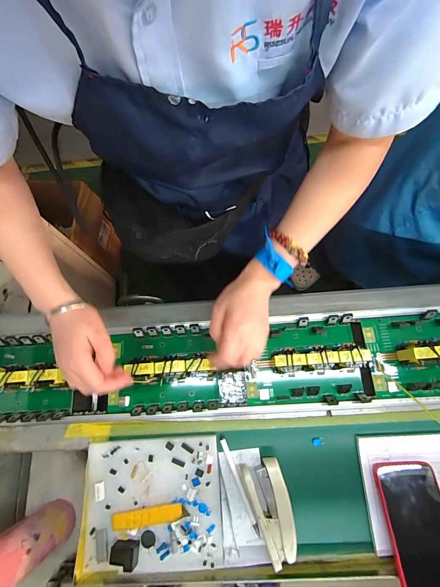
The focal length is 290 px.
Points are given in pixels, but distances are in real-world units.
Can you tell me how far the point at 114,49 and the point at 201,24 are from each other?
5.7 centimetres

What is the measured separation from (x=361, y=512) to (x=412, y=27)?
52.8 cm

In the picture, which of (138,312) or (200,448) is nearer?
(200,448)

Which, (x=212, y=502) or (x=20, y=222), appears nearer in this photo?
(x=20, y=222)

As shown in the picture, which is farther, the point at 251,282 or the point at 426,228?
the point at 426,228

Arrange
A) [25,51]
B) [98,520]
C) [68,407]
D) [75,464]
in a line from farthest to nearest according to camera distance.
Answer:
[75,464], [68,407], [98,520], [25,51]

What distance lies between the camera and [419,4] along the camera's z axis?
6.95 inches

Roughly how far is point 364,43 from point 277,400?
0.421 metres

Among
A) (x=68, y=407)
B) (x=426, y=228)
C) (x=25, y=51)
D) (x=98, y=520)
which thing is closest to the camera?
(x=25, y=51)

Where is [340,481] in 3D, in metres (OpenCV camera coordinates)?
(0.172, 0.267, 0.414)

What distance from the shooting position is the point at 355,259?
0.884 m

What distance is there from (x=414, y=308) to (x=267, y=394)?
0.274 metres

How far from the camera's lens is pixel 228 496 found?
0.410 m

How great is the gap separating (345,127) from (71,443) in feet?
1.792

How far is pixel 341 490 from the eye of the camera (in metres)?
0.413

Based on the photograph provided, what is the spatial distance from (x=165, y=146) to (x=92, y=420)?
1.345 ft

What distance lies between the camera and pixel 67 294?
1.110 feet

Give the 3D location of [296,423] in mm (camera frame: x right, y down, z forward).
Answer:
(112, 189, 426)

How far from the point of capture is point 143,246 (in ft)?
1.449

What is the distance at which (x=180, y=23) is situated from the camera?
0.181 meters

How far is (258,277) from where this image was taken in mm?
362

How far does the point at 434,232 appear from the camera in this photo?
1.998 ft

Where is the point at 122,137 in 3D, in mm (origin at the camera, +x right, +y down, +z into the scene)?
(-84, -135, 252)
